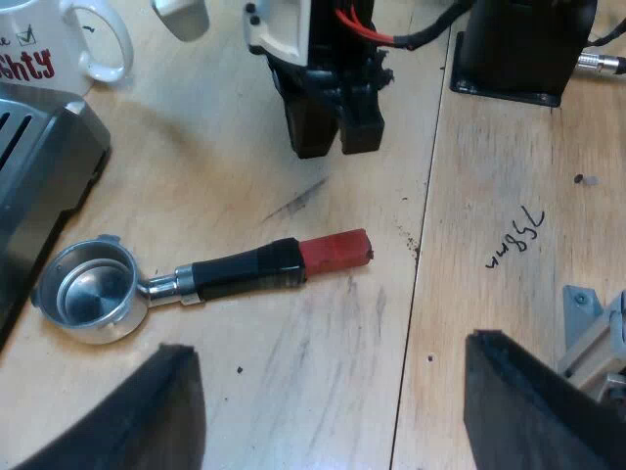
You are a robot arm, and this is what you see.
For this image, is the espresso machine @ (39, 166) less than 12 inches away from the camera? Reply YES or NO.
NO
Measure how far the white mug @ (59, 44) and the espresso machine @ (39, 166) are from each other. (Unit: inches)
4.8 inches
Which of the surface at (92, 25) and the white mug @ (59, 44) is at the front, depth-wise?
the white mug @ (59, 44)
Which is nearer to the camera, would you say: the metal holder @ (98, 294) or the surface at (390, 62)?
the metal holder @ (98, 294)
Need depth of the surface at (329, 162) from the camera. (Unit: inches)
18.5 inches
